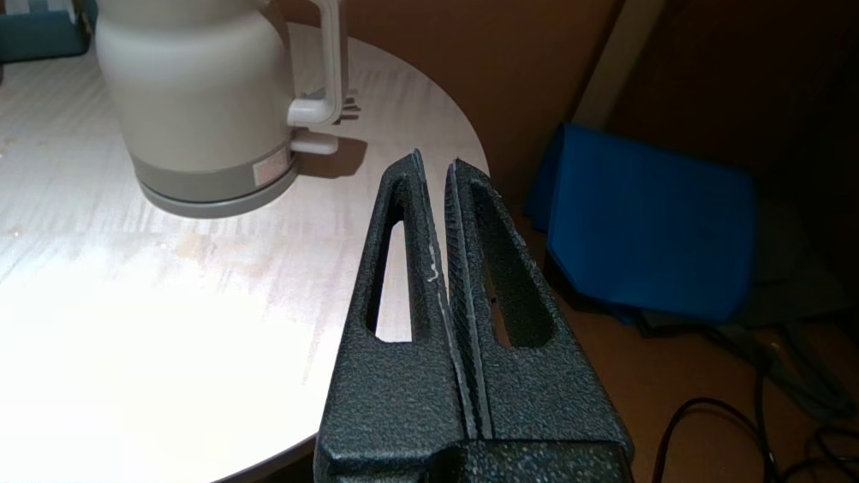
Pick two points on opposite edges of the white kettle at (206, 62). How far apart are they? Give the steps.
Actual span ≈ 16.5 cm
Edges: (110, 95), (343, 17)
Span in pixels = √((343 - 110)² + (95 - 17)²) = 246 px
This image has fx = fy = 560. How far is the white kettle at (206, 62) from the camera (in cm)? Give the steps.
Depth = focal length · actual span / span in pixels = 560 · 16.5 / 246 = 37.6 cm
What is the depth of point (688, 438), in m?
0.537
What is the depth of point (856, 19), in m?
0.590
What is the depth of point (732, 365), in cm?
59.0
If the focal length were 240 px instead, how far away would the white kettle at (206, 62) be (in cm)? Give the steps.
Depth = focal length · actual span / span in pixels = 240 · 16.5 / 246 = 16.1 cm
